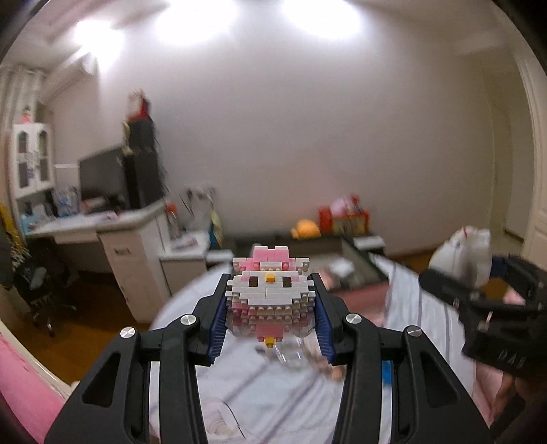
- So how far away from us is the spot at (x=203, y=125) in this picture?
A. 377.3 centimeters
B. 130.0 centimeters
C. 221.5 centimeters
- B. 130.0 centimeters
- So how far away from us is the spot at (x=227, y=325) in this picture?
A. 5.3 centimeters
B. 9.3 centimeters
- B. 9.3 centimeters
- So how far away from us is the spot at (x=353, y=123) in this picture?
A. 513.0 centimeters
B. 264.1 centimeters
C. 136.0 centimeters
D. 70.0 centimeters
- C. 136.0 centimeters
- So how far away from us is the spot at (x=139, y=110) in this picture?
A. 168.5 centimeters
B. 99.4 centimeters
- B. 99.4 centimeters
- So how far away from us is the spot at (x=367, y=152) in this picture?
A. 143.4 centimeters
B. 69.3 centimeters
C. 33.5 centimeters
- A. 143.4 centimeters
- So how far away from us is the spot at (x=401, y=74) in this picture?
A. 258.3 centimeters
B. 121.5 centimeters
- B. 121.5 centimeters
